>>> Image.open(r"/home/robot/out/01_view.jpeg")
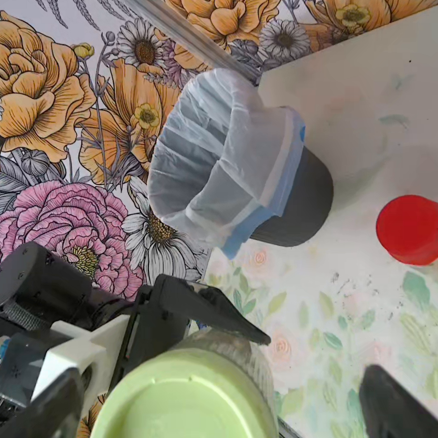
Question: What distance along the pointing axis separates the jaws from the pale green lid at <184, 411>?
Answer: 2.0 cm

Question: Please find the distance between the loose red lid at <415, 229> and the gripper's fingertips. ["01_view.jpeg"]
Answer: 30.7 cm

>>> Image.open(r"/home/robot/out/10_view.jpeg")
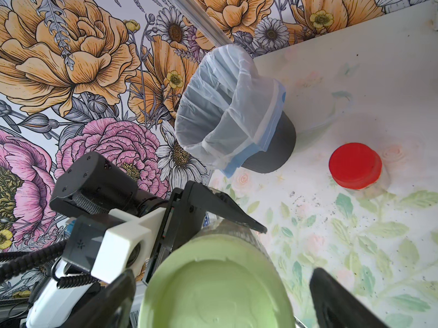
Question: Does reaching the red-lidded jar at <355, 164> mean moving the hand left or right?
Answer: right

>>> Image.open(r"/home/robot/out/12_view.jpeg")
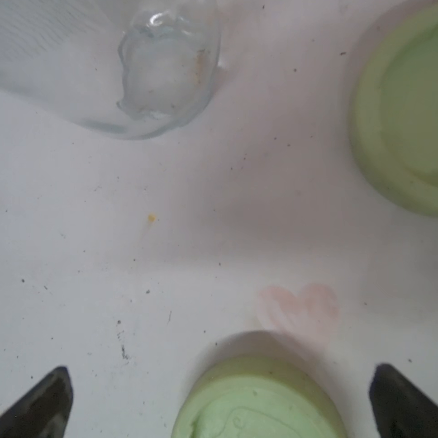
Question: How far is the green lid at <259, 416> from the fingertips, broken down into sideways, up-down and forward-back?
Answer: 1.6 cm to the right, 5.2 cm down, 2.0 cm forward

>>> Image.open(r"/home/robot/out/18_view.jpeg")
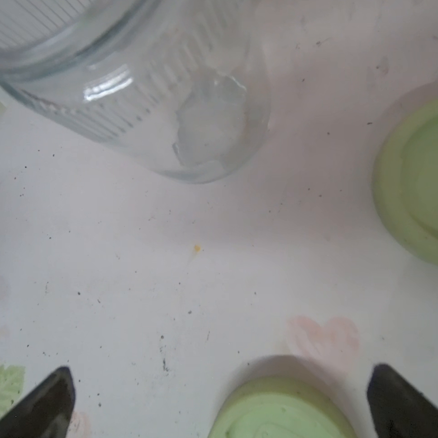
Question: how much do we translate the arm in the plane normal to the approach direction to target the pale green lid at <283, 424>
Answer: 3.1 cm to the right, 7.4 cm down

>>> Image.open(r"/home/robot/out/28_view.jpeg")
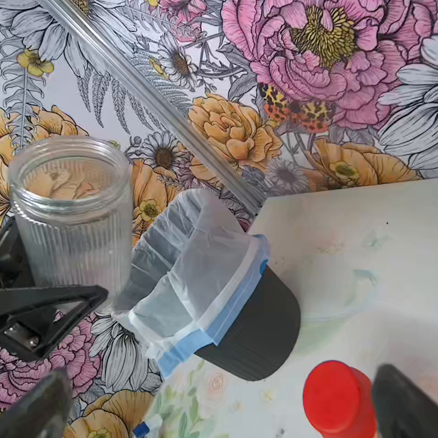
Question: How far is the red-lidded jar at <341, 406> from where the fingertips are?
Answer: 26.1 cm

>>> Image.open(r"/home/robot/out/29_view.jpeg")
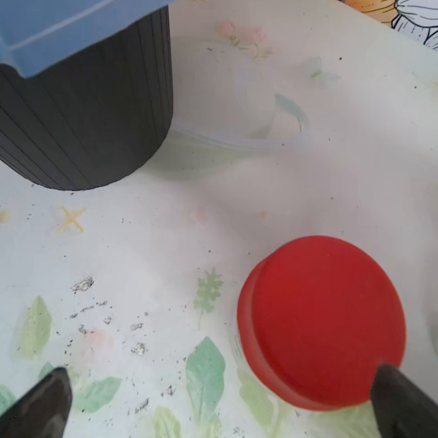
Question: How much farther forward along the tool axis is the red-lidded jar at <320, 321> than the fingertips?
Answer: 3.1 cm

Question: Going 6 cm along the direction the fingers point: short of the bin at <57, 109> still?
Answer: yes

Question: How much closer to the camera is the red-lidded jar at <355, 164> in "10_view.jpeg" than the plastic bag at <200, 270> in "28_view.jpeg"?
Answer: 9.8 cm

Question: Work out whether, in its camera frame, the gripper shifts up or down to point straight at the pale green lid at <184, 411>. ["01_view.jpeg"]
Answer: down

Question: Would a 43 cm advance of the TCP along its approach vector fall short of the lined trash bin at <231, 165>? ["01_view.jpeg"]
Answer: no

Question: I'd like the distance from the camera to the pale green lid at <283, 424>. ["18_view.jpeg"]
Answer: 15.5 cm

